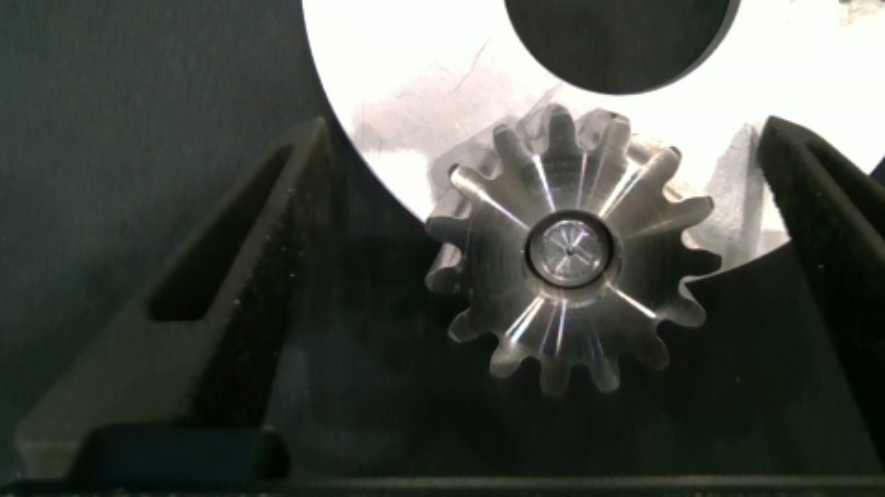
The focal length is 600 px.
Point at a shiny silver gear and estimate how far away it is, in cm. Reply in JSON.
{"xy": [557, 221], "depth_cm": 10.4}
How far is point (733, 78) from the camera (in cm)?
12.6
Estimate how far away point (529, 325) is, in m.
0.106
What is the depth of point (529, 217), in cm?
10.5
